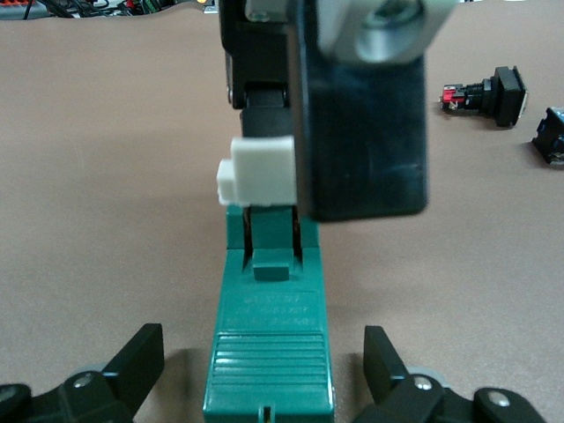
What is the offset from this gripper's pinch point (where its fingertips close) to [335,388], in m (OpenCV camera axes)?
(0.031, 0.009, -0.024)

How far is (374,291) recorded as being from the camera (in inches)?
6.85

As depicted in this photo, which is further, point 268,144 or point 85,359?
point 85,359

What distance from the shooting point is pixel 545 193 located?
8.86 inches

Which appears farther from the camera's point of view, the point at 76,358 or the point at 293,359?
the point at 76,358

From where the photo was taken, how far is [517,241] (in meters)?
0.196

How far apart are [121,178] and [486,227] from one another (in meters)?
0.248

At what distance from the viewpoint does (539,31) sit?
466 mm

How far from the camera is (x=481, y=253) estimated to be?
19.0 cm

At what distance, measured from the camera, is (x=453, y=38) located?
45.7 centimetres

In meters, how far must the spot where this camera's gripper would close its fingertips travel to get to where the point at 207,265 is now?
0.053

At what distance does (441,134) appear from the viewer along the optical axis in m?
0.281

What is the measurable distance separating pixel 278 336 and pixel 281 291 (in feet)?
0.063

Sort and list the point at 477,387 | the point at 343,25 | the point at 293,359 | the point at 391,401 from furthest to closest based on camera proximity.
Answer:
the point at 477,387 → the point at 293,359 → the point at 391,401 → the point at 343,25

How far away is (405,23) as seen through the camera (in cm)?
6.3

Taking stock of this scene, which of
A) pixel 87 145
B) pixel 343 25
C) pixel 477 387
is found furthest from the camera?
pixel 87 145

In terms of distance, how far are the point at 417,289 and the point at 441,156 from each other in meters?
0.129

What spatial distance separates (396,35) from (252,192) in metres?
0.082

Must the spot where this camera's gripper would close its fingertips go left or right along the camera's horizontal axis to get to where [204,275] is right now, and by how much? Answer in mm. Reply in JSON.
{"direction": "left", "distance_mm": 33}

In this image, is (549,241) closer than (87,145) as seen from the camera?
Yes

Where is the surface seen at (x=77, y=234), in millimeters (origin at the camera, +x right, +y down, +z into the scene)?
(-128, 12, 208)

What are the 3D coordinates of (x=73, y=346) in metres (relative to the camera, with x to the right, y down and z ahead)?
(-0.098, 0.061, 0.156)

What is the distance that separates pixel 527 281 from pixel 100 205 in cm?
25.8

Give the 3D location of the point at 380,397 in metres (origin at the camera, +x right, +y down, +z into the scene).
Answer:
(0.034, 0.066, 0.122)

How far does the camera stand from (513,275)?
17.9 centimetres

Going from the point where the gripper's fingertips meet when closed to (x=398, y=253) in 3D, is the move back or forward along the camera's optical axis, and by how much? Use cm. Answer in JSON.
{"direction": "forward", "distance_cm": 2.7}

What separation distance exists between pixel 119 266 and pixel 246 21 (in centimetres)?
14.4
